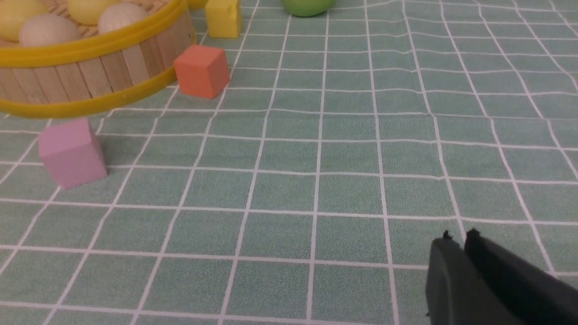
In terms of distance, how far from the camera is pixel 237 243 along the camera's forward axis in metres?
0.278

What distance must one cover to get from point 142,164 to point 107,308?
5.21 inches

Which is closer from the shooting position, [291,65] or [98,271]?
[98,271]

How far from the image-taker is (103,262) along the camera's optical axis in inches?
10.98

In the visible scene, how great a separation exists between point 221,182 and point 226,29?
24.6 centimetres

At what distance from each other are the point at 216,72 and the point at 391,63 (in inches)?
7.02

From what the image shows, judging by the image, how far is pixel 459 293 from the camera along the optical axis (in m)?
0.086

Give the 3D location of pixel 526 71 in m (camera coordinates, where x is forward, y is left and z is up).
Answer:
(0.391, -0.217, 0.094)

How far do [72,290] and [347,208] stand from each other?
0.188 metres

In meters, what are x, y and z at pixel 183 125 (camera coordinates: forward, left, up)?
(0.387, 0.108, 0.042)

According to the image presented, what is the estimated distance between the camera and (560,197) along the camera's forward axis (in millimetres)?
282

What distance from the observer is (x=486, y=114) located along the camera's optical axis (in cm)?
34.8

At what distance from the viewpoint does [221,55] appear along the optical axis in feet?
1.330

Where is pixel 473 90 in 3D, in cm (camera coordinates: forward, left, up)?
(37.4, -15.9, 7.3)

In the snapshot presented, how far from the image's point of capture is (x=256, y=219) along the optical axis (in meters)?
0.292

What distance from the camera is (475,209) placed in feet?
0.916

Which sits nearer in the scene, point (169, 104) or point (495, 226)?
point (495, 226)

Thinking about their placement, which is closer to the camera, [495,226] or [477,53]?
[495,226]

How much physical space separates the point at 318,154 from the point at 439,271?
24.1 centimetres

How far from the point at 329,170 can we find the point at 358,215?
50 millimetres

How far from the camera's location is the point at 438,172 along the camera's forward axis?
1.007 feet
